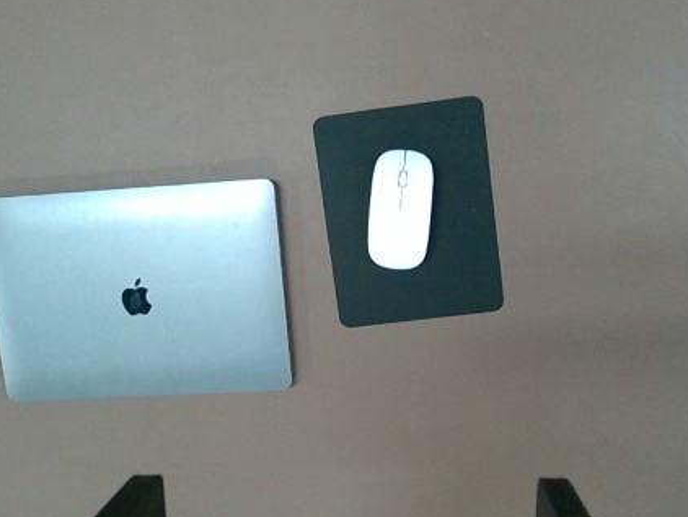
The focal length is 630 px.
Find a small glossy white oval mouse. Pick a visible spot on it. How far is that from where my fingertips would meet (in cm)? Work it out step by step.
Where the fingertips would meet: pixel (350, 510), depth ≈ 16.4 cm
Small glossy white oval mouse: pixel (405, 181), depth ≈ 60.1 cm
Ahead = object depth - fingertip depth = 60.1 - 16.4 = 43.7 cm
Right of the fingertips ≈ 2.5 cm
Down from the fingertips ≈ -14.7 cm
Straight-line distance = √(ahead² + right² + down²) = √(43.7² + 2.5² + (-14.7)²) = 46.2 cm
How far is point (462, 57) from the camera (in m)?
0.59
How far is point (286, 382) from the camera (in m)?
0.64
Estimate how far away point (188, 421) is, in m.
0.66
